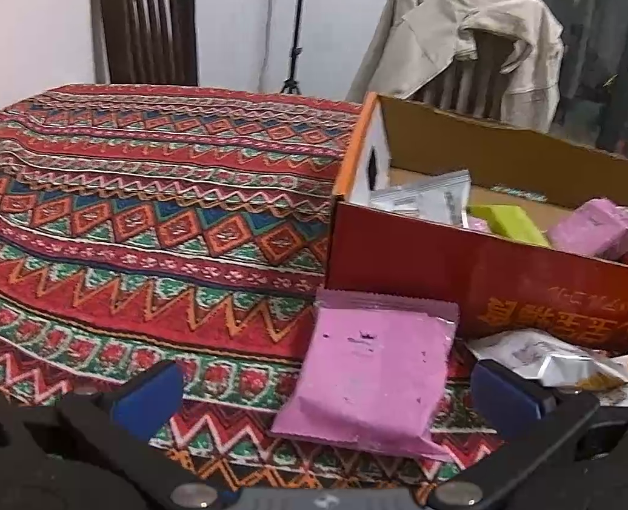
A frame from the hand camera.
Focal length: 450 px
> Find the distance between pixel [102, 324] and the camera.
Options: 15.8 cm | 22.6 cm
22.6 cm
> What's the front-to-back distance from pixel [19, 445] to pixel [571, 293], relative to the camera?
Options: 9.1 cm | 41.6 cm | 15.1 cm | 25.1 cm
15.1 cm
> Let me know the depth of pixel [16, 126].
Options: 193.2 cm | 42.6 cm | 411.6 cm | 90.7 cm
42.6 cm
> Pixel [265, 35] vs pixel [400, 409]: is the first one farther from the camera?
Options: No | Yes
Yes
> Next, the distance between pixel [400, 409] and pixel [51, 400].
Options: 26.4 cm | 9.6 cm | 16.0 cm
16.0 cm
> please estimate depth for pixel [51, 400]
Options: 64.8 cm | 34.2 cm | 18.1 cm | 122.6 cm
18.1 cm
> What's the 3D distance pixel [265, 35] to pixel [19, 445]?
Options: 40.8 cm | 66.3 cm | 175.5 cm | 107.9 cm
175.5 cm
